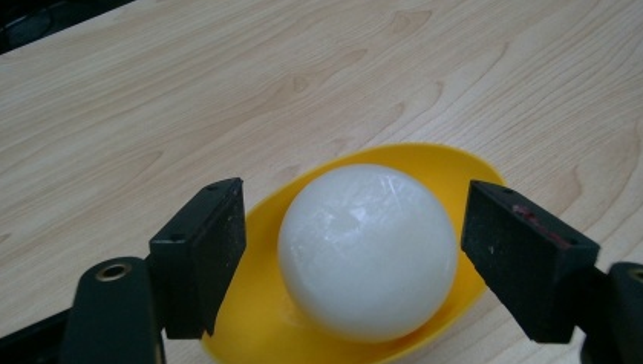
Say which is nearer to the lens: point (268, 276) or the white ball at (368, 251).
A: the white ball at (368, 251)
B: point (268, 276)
A
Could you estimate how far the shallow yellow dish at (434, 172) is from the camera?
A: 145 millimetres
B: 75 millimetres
A
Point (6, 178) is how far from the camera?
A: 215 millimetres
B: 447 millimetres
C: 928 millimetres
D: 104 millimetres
A
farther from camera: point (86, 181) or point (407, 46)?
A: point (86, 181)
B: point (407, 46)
B
